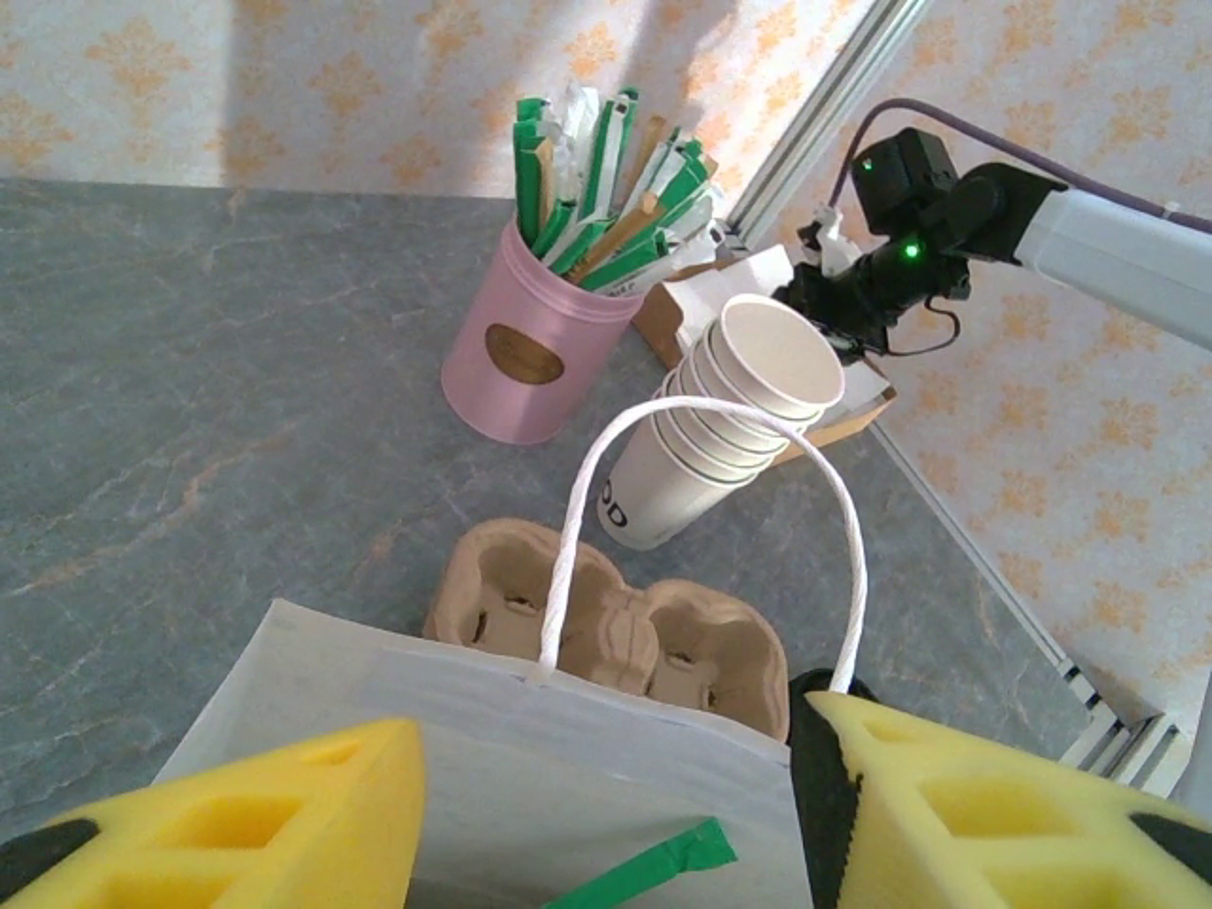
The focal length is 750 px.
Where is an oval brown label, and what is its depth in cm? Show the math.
Location: (516, 351)
Endpoints: (485, 337), (558, 378)
Apparent size = √((558 − 485)² + (378 − 337)²) = 84 px
Physical size ≈ 5.7 cm
Depth = focal length × physical size / apparent size = 750 × 5.7 / 84 = 50.9 cm
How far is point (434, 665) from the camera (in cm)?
16.8
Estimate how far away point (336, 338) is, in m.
0.554
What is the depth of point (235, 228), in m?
0.574
